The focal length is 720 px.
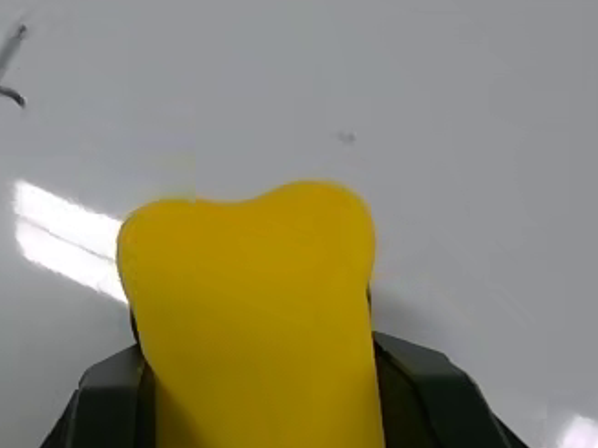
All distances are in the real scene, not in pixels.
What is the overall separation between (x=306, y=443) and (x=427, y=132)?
0.08 m

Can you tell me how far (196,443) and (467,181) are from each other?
7.8 centimetres

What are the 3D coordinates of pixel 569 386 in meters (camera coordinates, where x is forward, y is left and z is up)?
(0.126, -0.045, -0.027)

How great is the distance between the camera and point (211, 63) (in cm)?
15.7

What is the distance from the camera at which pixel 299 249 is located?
0.10 meters

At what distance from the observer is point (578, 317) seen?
0.424 feet

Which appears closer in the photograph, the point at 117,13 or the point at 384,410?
the point at 384,410

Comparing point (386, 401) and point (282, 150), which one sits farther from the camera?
point (282, 150)

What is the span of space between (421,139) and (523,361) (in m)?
0.05

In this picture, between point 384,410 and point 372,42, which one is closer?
point 384,410

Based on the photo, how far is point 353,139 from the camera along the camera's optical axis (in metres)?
0.15

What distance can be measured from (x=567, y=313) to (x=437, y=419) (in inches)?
2.45

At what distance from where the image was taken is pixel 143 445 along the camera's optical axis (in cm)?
7.6

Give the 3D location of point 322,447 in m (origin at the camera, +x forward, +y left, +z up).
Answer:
(0.087, -0.003, -0.027)

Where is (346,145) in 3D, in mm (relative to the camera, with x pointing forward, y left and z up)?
(148, -9, 15)

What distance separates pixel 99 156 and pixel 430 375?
3.73 inches

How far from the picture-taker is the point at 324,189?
10.1cm

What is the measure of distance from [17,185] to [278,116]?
5.8 centimetres

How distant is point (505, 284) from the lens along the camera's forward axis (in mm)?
133

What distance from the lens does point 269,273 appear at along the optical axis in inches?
3.76

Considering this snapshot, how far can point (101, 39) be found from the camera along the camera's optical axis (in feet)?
0.53
